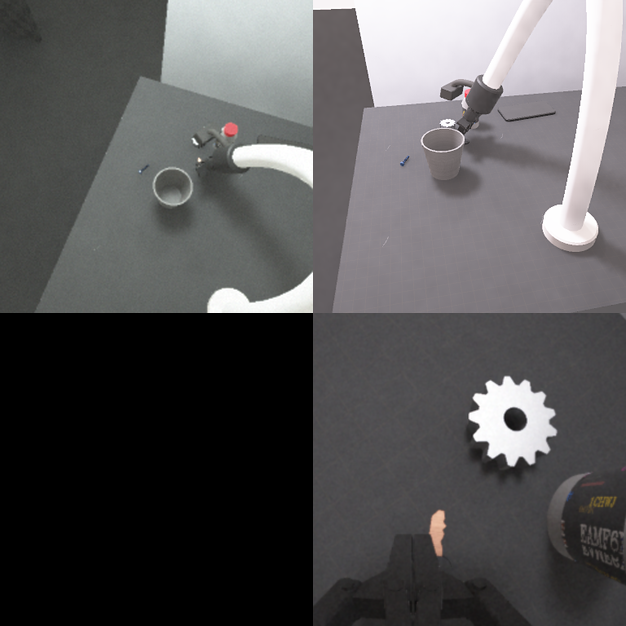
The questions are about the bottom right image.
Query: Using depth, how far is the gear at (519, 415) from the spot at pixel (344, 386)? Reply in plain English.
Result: About 8.9 centimeters, straight-line.
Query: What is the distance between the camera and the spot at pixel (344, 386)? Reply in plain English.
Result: Roughly 10.7 centimeters from the viewpoint.
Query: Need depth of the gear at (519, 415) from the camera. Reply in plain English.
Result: That's 10.4 centimeters.
